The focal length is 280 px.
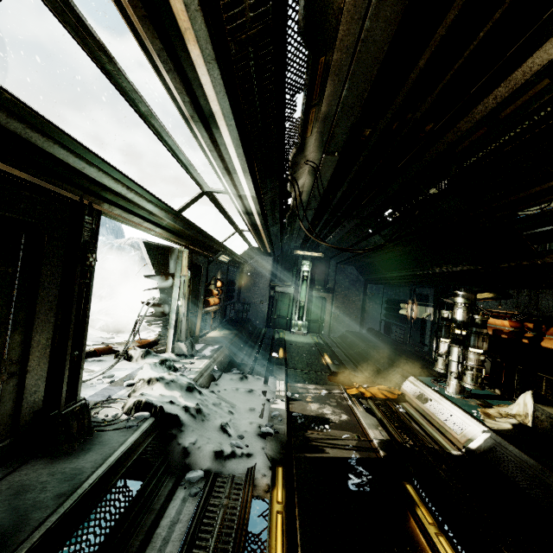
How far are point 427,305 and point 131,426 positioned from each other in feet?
34.6

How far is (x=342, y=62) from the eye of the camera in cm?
268

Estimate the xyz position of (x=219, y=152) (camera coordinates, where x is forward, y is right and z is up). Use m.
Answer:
(3.46, -0.72, 1.55)

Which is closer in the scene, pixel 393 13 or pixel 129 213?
pixel 393 13

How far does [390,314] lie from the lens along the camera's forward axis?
14.4 metres

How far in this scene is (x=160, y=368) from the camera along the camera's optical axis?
219 inches

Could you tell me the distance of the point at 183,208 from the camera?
16.5 feet

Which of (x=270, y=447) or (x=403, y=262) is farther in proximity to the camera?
(x=403, y=262)

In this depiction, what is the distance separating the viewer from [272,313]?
51.3 ft

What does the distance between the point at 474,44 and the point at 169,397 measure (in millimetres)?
5699

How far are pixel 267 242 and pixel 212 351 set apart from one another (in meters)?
4.57

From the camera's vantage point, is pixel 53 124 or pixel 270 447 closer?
pixel 53 124

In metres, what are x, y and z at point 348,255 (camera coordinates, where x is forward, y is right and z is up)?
(12.29, 3.21, 0.94)

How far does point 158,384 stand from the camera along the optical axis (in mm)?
4559

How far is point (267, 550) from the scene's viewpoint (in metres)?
2.56

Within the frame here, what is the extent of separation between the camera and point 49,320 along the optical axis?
9.84 ft

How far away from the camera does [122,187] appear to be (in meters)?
3.47

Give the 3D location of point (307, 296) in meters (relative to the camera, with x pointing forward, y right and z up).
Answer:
(15.09, 1.67, -1.11)

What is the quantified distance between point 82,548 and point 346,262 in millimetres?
13099

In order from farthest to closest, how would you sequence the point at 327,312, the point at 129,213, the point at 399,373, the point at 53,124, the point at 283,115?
the point at 327,312
the point at 399,373
the point at 129,213
the point at 283,115
the point at 53,124

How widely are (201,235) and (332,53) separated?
500cm

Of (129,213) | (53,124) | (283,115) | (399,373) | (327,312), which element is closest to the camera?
(53,124)

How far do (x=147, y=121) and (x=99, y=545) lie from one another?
3916mm
